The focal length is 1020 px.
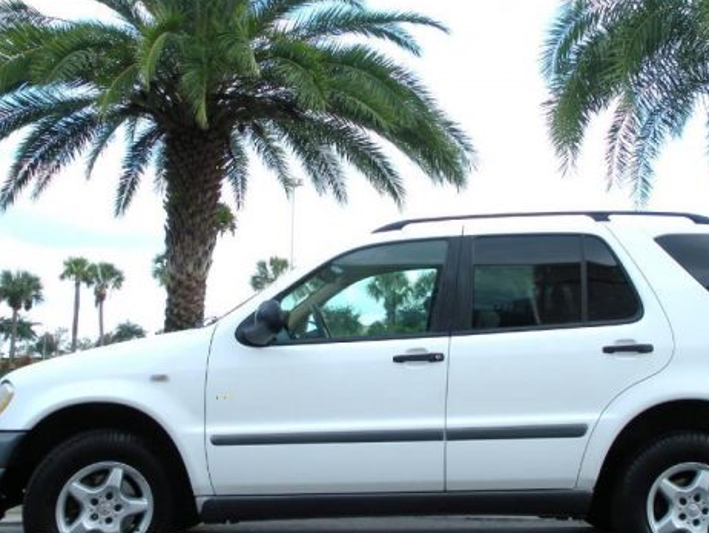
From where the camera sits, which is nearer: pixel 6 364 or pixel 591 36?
pixel 591 36

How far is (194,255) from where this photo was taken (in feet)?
46.9

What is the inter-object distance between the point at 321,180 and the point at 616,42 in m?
5.76

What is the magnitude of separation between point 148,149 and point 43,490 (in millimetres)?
11101

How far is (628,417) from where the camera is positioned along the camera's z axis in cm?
549

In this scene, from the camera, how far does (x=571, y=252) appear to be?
5.88m

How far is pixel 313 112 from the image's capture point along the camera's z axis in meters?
14.2

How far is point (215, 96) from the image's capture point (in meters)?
13.8

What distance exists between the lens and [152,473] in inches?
224

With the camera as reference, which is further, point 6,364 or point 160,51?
point 6,364

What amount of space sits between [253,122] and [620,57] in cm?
547

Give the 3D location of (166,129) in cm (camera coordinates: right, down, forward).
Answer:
(-260, -190, 1416)

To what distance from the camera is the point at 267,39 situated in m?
13.6

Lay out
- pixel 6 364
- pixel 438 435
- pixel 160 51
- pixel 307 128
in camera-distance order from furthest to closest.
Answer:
pixel 6 364
pixel 307 128
pixel 160 51
pixel 438 435

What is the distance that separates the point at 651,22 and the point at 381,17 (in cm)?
401

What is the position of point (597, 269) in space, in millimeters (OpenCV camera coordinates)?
(1407, 18, 5826)

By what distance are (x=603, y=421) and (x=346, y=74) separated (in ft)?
29.2

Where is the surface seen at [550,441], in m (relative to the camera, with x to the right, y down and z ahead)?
(1.06, 0.95, 5.51)

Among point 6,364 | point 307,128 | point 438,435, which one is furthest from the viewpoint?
point 6,364

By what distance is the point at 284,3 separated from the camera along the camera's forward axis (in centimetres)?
1377

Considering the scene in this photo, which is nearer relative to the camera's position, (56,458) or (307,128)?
(56,458)

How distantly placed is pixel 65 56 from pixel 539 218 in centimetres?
799

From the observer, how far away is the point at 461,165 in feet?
47.7
